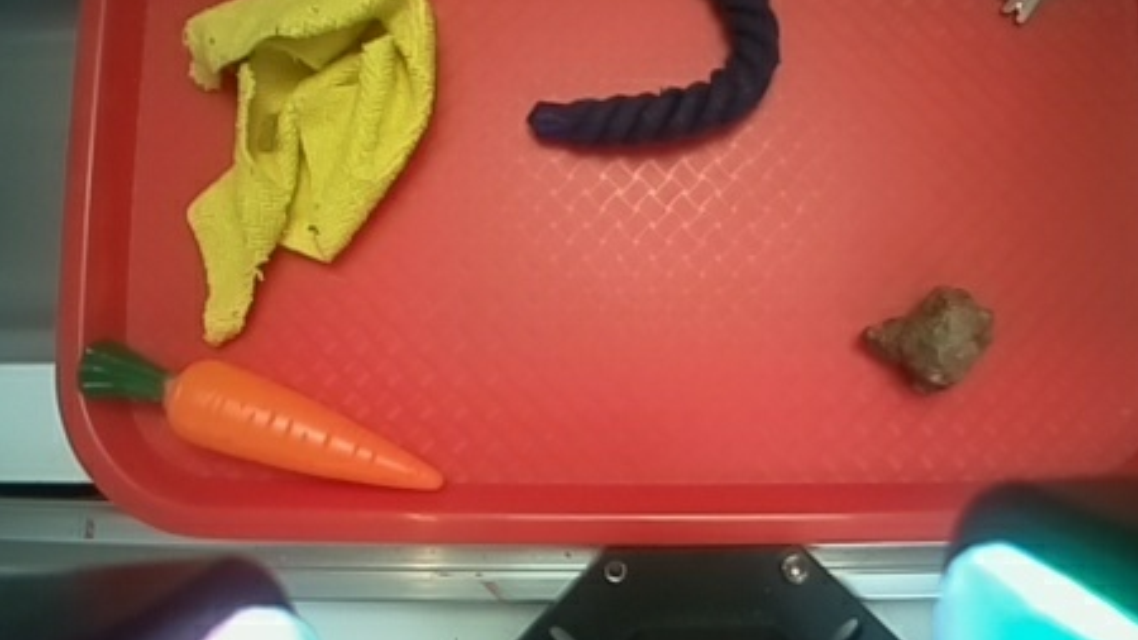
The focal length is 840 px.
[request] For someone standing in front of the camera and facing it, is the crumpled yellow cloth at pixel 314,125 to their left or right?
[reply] right
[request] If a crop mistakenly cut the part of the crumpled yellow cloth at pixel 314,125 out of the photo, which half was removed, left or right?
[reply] left
